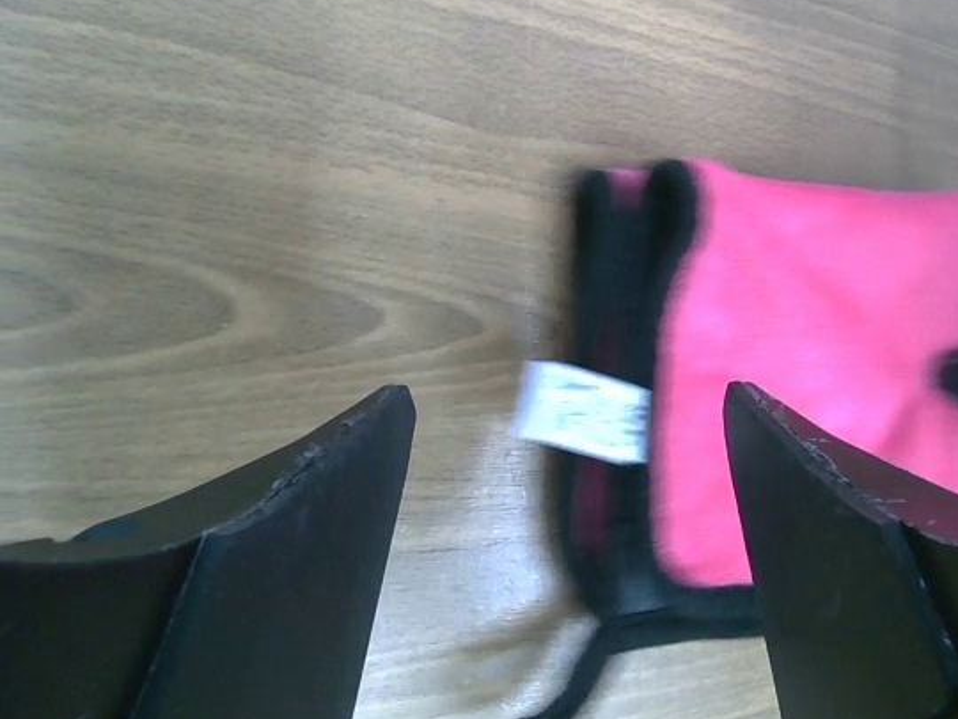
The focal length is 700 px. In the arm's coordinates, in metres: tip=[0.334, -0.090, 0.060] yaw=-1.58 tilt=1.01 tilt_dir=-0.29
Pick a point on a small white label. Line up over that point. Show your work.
Small white label: pixel (577, 410)
Where the gripper would land: (491, 394)
Gap right in the image ≈ 0.026 m
Gap up in the image ≈ -0.005 m
Image right, in the arm's axes = (cos(yaw), sin(yaw)) = (cos(-1.58), sin(-1.58)) = (-0.009, -1.000)
Image up, in the arm's axes = (-sin(yaw), cos(yaw)) = (1.000, -0.009)
Move = gap right · image right + gap up · image up = 0.026 · (-0.009, -1.000) + (-0.005) · (1.000, -0.009) = (-0.005, -0.026) m
New position = tip + move = (0.334, -0.090) + (-0.005, -0.026) = (0.329, -0.116) m
Length of the move = √((-0.005)² + (-0.026)²) = 0.026 m
Lined up before moving (within 0.02 m)? 0.026 ≥ 0.02, so no
